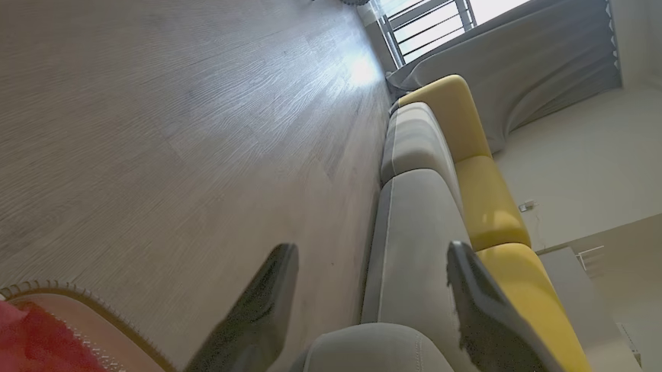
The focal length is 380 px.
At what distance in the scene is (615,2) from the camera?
308.2 cm

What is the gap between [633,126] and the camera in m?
2.778

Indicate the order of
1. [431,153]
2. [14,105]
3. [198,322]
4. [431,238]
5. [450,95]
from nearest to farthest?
1. [14,105]
2. [198,322]
3. [431,238]
4. [431,153]
5. [450,95]

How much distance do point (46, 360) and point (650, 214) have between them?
102.98 inches

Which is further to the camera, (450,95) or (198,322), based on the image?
(450,95)

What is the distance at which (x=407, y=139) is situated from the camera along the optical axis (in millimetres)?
2138

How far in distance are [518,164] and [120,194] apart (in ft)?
10.242

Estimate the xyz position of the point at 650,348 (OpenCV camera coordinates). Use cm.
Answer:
(152.6, 78.0, 153.5)

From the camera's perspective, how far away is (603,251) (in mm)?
2006

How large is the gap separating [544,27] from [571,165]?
4.691 feet

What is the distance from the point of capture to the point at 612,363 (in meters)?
1.343

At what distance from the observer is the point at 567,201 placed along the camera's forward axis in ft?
7.679

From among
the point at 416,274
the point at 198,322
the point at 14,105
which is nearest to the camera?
the point at 14,105

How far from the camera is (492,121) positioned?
3.530 meters

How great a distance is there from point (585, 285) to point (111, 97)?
2.063 meters

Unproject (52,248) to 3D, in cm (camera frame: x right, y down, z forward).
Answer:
(-34.9, 7.9, 50.6)

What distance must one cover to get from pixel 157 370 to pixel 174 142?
0.480 metres

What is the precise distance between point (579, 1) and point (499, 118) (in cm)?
123.6

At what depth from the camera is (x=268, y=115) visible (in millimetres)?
1182

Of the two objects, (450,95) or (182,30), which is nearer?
(182,30)

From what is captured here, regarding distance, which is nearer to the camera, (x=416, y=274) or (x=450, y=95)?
(x=416, y=274)

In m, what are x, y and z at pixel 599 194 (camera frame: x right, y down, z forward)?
(1.770, 0.046, 2.258)

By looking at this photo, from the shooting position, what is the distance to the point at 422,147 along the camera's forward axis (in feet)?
6.486
